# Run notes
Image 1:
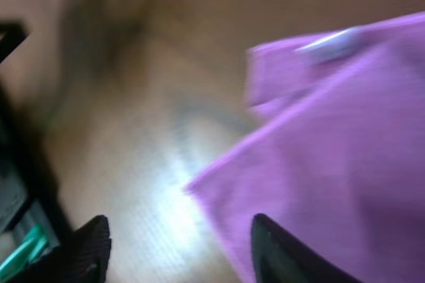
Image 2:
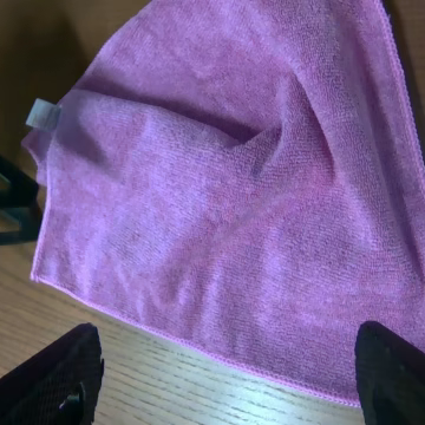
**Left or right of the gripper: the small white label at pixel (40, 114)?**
Left.

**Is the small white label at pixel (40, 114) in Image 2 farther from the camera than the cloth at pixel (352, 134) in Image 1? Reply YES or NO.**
YES.

